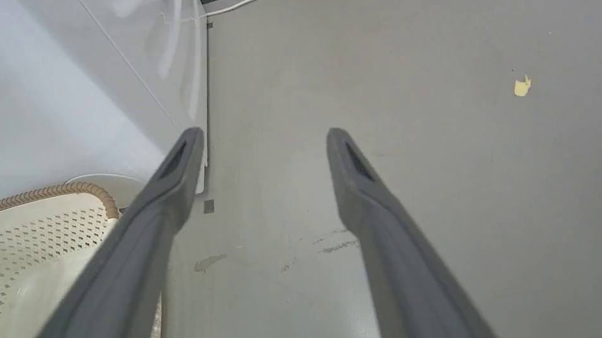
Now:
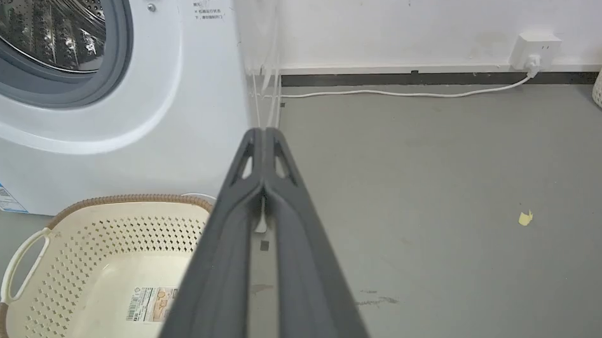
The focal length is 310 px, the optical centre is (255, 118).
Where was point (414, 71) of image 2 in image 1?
out of view
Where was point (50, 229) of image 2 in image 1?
out of view
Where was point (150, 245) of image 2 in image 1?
[67, 246]
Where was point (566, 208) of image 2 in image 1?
[569, 61]
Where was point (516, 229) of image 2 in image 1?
[513, 104]
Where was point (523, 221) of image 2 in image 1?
[520, 90]
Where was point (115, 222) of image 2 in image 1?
[2, 236]
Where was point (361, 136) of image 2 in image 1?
[308, 38]
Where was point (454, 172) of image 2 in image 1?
[427, 52]
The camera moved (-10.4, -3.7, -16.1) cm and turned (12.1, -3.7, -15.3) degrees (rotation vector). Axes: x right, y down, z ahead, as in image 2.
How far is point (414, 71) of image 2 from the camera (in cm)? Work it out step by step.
In image 1: out of view, so can't triangulate
Estimated depth ≈ 89.6 cm
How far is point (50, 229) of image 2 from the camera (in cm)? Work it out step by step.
In image 1: out of view, so can't triangulate
Estimated depth ≈ 49.9 cm
